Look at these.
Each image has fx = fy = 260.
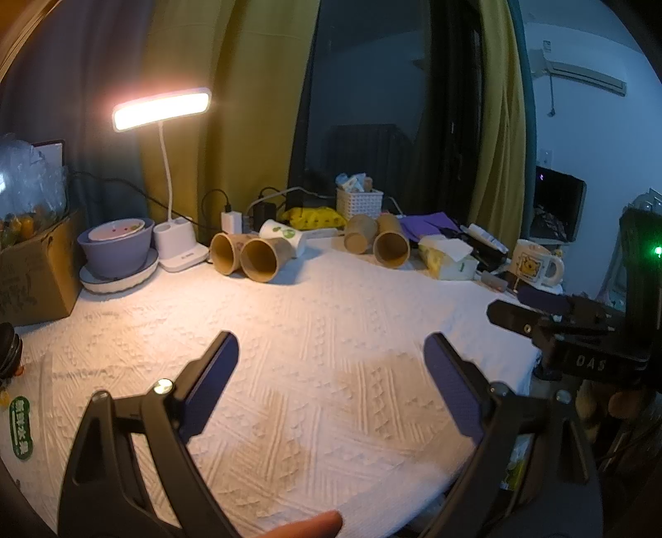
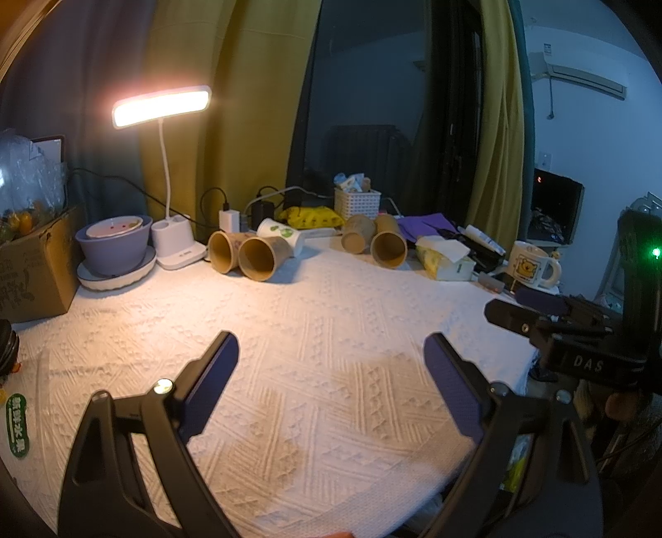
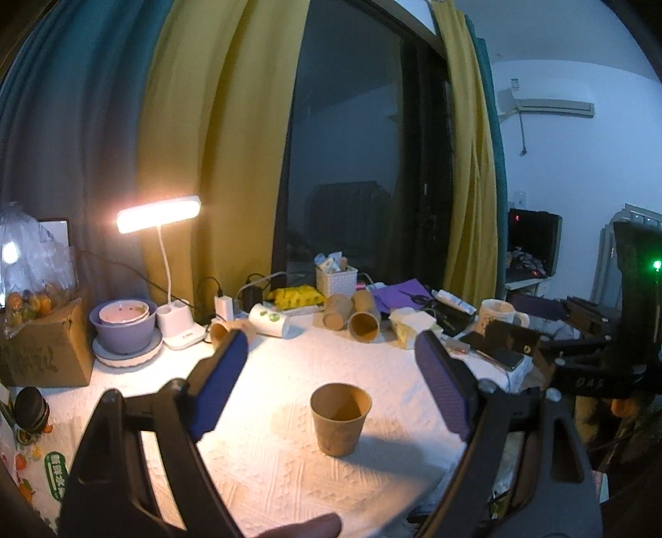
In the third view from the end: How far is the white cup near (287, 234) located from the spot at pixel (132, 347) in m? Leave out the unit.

0.344

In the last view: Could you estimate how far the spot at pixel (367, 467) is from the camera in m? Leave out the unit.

0.240

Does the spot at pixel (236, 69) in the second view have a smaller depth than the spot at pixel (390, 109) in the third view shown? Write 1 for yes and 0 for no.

1

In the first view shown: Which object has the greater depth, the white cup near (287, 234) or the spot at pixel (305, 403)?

white cup near (287, 234)

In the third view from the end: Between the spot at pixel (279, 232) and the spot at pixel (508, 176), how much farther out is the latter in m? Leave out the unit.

0.436

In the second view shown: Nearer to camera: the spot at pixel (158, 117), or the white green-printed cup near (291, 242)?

spot at pixel (158, 117)

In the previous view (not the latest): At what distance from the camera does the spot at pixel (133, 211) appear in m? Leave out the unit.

0.396

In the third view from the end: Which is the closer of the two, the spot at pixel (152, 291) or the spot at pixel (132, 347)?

spot at pixel (132, 347)

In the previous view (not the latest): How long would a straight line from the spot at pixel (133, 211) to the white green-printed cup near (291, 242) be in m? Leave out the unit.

0.347

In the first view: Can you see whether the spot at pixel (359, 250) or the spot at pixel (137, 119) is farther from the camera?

spot at pixel (359, 250)

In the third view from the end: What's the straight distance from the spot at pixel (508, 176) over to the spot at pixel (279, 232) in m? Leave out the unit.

1.104

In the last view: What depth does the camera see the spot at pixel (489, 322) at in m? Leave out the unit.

0.156

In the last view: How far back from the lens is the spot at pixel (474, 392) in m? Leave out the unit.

0.069

